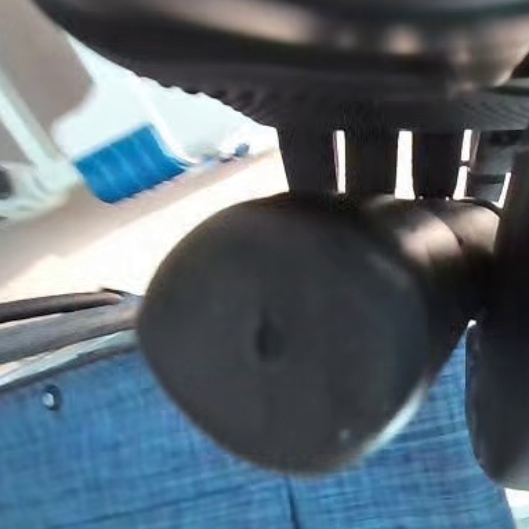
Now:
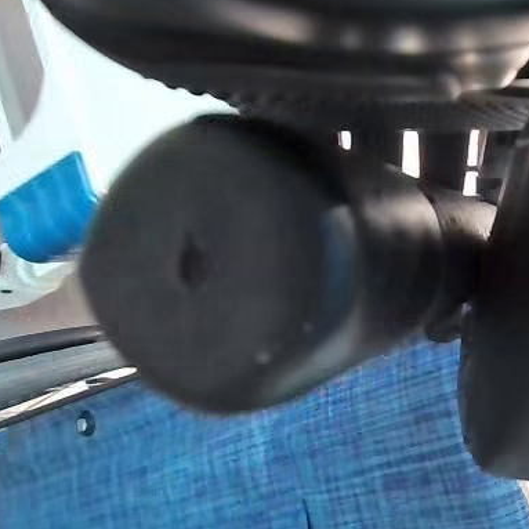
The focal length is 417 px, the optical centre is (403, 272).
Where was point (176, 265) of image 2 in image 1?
moved
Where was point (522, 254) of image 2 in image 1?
on the gripper
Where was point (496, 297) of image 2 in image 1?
on the gripper
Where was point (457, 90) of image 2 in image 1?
on the gripper
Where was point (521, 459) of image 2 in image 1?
on the gripper
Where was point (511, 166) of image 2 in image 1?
on the gripper
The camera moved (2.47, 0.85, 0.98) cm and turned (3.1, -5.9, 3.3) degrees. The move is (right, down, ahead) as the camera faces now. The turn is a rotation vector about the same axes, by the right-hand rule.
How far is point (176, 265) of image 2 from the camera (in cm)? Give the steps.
In image 1: it moved, so can't triangulate
Depth by eye ≈ 4.7 cm
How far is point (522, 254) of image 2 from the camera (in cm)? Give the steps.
In image 1: it moves with the camera, so can't triangulate
Depth by eye ≈ 6.5 cm
